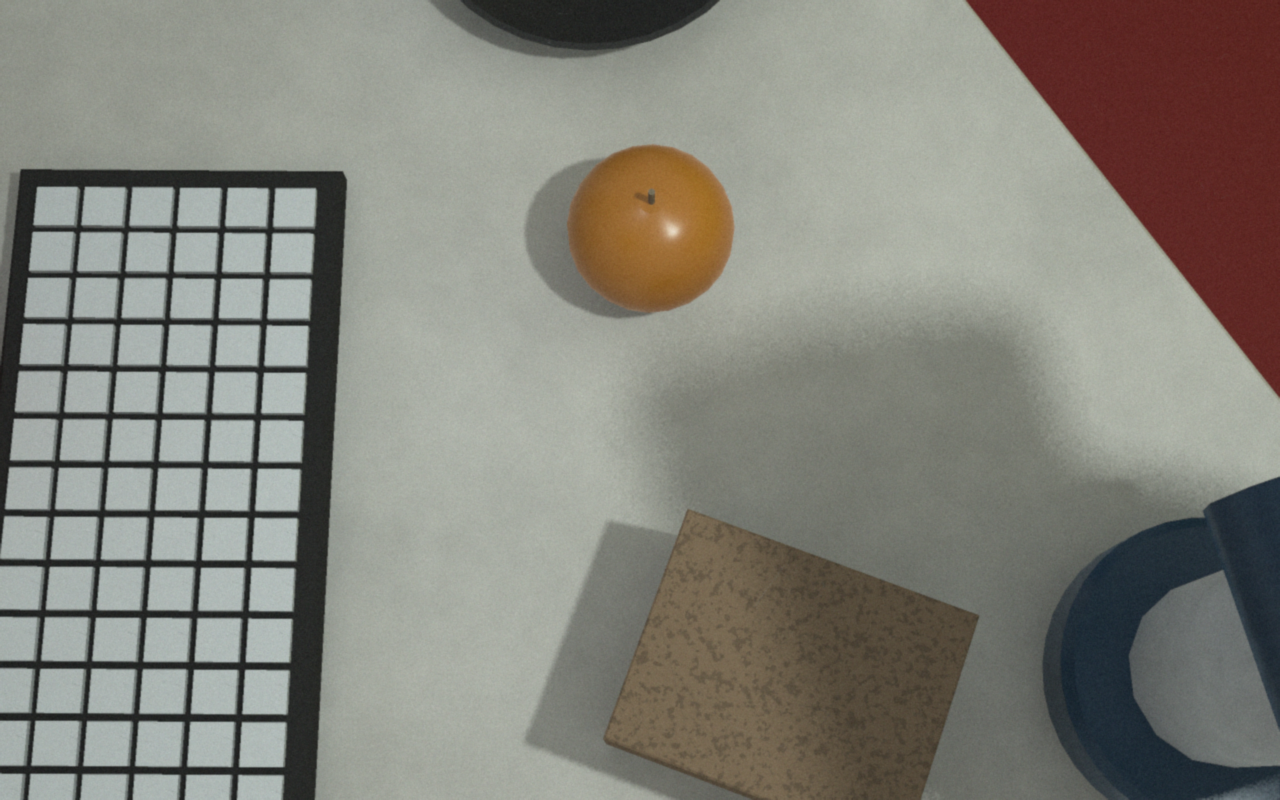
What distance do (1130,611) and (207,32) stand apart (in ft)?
1.44

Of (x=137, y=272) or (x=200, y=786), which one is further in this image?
(x=137, y=272)

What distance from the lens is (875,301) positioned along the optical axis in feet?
2.15

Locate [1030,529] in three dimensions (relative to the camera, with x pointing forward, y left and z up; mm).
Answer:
(632, -152, -50)

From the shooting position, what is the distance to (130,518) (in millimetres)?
615

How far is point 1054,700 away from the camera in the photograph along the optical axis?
0.60 meters

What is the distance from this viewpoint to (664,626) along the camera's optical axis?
0.56 m

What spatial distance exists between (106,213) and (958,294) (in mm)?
342

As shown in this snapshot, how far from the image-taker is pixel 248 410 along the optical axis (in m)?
0.62

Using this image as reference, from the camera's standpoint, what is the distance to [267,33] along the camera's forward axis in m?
0.68

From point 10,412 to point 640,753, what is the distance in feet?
0.92

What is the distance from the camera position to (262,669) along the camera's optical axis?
605 mm

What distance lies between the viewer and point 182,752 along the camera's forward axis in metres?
0.60

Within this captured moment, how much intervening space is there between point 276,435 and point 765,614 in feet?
0.67

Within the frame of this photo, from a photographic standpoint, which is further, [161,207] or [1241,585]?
[161,207]

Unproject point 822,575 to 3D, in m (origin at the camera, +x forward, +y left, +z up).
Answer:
(0.563, -0.063, -0.061)

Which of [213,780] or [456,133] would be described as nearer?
[213,780]
